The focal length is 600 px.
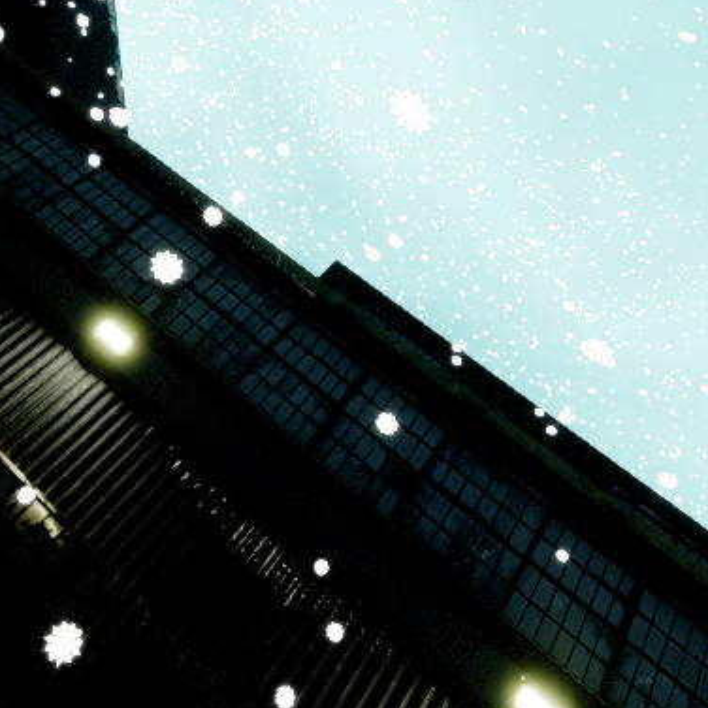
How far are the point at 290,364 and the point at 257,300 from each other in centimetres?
105

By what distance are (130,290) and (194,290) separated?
33.8 inches

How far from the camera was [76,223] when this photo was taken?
8.06 m

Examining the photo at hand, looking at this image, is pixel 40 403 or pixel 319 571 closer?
pixel 319 571

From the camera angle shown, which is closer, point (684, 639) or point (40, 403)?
point (40, 403)

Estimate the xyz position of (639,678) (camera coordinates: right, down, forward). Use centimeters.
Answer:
(294, 334, 739)

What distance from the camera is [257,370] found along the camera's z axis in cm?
780

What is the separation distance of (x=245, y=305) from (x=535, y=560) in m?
4.65

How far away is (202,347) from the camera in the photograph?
774cm

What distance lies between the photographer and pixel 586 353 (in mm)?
3615

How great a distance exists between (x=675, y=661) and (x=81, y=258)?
849 centimetres

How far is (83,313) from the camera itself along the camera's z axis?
738 centimetres

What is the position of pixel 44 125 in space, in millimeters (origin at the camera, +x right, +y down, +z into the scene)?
(-4945, -3636, 8680)

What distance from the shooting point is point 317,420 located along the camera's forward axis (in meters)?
7.71

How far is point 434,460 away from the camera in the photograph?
310 inches

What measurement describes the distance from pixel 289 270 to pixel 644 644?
19.4 feet

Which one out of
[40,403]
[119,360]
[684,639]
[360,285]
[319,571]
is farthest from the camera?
[360,285]

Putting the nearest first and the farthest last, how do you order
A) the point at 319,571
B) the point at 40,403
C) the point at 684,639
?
1. the point at 319,571
2. the point at 40,403
3. the point at 684,639

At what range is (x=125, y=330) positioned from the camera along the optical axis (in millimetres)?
7309

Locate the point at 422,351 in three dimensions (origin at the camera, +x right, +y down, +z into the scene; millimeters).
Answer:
(1270, -141, 12109)

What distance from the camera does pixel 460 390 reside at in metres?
8.05

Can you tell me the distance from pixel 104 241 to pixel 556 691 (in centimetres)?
745

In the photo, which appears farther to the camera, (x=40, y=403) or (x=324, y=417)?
(x=324, y=417)
